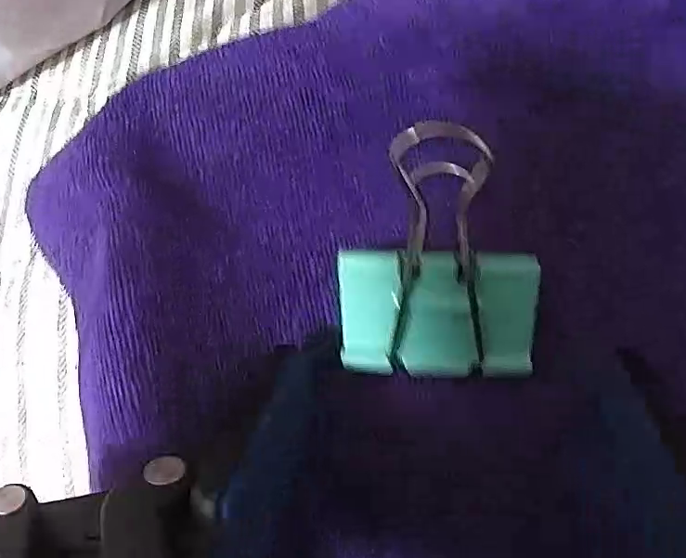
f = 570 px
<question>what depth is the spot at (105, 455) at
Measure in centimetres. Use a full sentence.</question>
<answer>The depth of the spot at (105, 455) is 10.3cm.</answer>
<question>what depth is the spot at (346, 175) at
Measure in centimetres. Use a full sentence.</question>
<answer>The depth of the spot at (346, 175) is 13.9cm.</answer>
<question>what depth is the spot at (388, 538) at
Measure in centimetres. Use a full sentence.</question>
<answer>The depth of the spot at (388, 538) is 11.5cm.</answer>
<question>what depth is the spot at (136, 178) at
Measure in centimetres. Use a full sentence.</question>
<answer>The depth of the spot at (136, 178) is 12.3cm.</answer>
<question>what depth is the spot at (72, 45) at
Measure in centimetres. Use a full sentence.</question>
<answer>The depth of the spot at (72, 45) is 19.8cm.</answer>
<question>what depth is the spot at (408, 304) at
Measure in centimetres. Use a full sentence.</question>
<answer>The depth of the spot at (408, 304) is 11.7cm.</answer>
